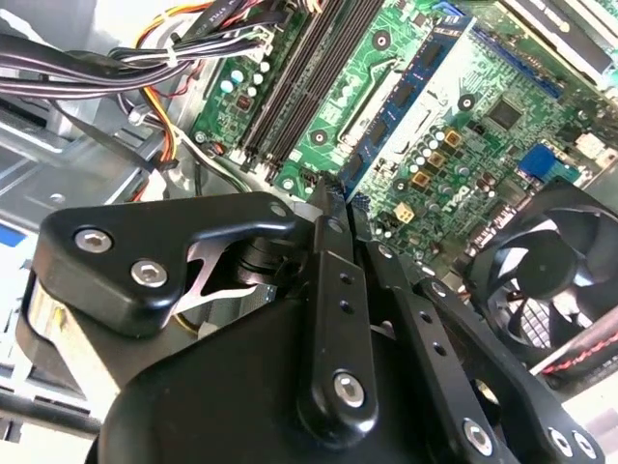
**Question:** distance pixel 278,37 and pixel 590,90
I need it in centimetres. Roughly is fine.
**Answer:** 18 cm.

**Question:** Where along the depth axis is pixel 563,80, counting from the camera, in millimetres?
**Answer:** 211 mm.

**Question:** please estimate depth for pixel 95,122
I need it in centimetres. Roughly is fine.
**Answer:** 23 cm.

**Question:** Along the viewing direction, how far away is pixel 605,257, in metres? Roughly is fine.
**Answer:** 0.20 m.

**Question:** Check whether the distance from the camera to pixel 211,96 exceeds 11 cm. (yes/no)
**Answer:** Yes.

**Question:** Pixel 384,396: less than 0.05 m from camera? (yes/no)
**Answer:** No.

